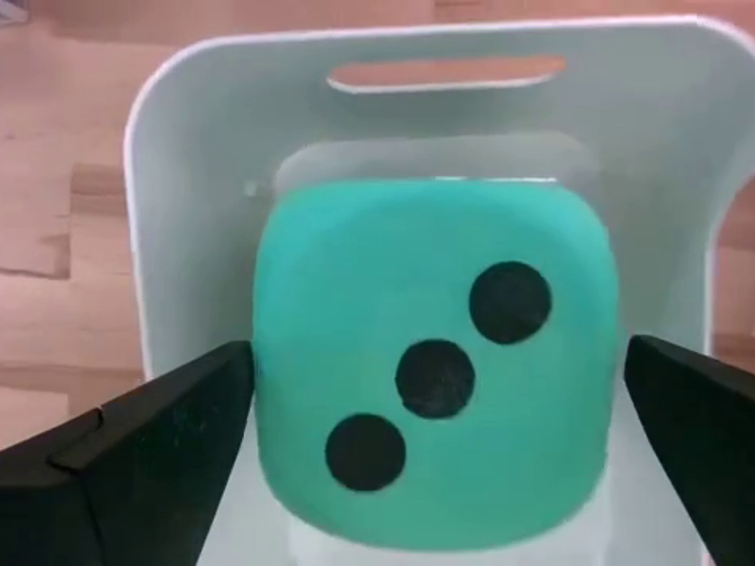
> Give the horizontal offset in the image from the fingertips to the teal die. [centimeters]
right: 0.3
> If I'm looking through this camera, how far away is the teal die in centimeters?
8.9
